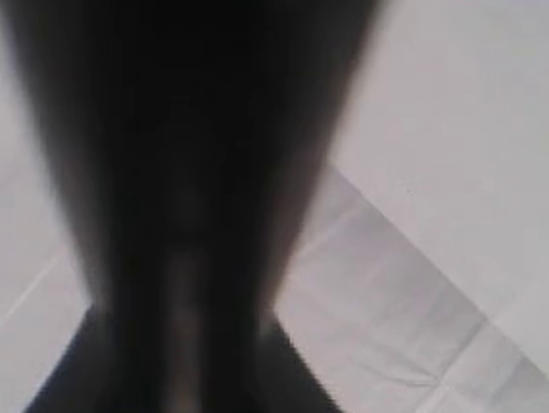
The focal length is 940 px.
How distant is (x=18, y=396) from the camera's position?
1.852 ft

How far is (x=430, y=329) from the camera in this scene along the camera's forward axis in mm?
716

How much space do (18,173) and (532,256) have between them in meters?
0.309

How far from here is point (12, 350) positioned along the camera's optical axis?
550mm

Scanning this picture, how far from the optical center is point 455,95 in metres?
0.192

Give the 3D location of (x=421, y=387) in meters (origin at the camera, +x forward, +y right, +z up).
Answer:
(0.735, 0.107, -0.132)

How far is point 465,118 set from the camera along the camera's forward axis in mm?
200

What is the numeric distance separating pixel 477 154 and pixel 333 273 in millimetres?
430

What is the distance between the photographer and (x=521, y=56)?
0.139m

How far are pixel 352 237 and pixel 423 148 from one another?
1.218 feet

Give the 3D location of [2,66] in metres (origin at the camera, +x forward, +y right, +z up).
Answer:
(0.478, -0.142, 0.073)

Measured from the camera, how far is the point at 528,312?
422 mm

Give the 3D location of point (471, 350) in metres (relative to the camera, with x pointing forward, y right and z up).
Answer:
(0.746, 0.145, -0.106)

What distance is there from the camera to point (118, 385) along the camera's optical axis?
0.314ft

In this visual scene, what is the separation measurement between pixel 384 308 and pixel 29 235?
27.3 cm

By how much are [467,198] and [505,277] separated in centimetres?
9.6

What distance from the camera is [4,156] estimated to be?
500 mm
